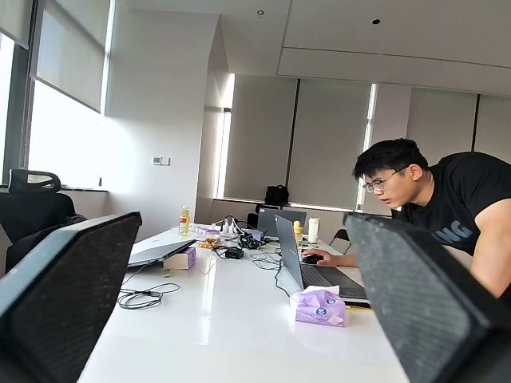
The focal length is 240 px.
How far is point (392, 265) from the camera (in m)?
0.070
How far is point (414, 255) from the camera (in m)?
0.061
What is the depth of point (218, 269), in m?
0.933
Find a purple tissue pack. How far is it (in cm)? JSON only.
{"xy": [321, 306], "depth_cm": 58.6}
